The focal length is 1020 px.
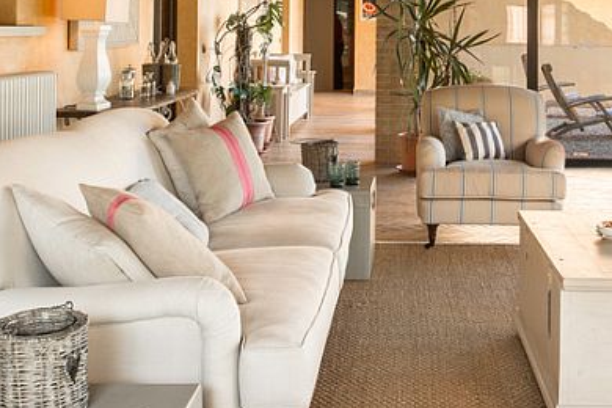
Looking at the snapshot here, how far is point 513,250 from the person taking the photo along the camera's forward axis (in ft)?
19.5

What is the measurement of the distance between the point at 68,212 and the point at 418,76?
6.20 meters

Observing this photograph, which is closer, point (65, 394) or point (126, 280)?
point (65, 394)

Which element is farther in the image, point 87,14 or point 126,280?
point 87,14

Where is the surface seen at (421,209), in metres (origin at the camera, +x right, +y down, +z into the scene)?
(0.68, 0.03, 5.97)

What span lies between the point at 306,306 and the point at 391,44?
632cm

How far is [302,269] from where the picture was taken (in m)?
3.38

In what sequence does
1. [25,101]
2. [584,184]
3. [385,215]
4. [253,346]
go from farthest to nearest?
[584,184], [385,215], [25,101], [253,346]

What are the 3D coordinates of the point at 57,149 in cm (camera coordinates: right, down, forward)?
(-81, -18, 346)

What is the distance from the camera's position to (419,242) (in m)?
6.16

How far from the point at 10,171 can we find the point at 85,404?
37.1 inches

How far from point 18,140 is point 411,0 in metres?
5.91

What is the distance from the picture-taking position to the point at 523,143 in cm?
639

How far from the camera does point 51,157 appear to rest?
3357 millimetres

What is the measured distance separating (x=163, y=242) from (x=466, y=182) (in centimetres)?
331

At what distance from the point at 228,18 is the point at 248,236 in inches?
272

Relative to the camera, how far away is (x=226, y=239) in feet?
13.0

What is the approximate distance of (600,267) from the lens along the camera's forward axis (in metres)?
3.26

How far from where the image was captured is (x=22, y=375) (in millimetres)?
2182

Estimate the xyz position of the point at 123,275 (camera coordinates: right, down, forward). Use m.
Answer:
(-0.46, 0.18, 2.72)

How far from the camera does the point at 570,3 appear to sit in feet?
30.2

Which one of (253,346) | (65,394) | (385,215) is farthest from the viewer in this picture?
(385,215)

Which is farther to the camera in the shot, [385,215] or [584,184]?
[584,184]
